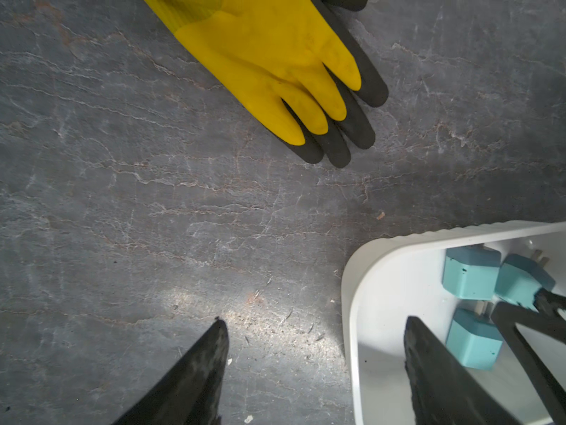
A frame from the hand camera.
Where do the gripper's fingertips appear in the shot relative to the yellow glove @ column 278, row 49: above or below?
The gripper's fingertips appear below the yellow glove @ column 278, row 49 in the shot.

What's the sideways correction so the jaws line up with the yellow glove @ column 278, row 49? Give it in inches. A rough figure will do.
About 1 in left, I think.

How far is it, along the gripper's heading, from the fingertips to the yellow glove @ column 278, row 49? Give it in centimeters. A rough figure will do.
Around 14 cm to go.

